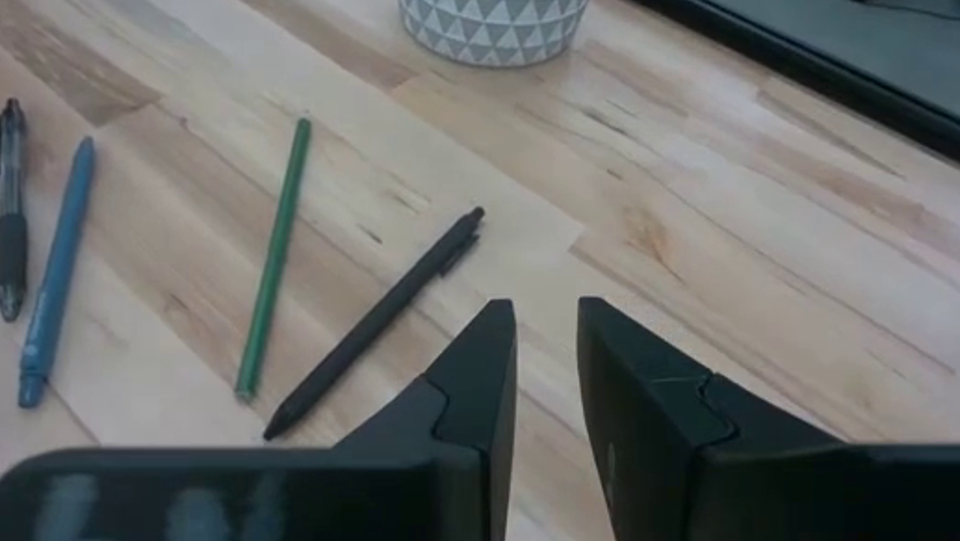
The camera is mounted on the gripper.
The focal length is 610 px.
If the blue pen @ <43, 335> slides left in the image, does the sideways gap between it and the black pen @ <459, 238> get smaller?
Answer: no
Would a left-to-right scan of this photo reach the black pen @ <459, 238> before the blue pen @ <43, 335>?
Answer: no
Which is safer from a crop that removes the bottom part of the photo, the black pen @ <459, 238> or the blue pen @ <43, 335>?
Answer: the black pen
